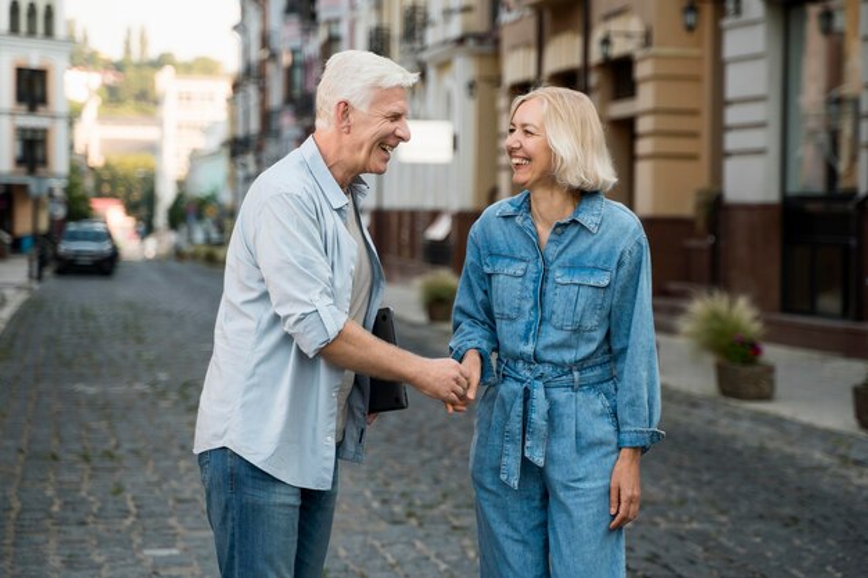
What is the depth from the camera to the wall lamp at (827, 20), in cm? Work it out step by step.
Edges: (826, 5), (827, 35)
True size parallel to the image plane ≈ 37.9 cm
Apparent size = √((827 − 826)² + (35 − 5)²) = 30 px
Focal length ≈ 1620 px
Depth = focal length × true size / apparent size = 1620 × 37.9 / 30 = 2046.6 cm
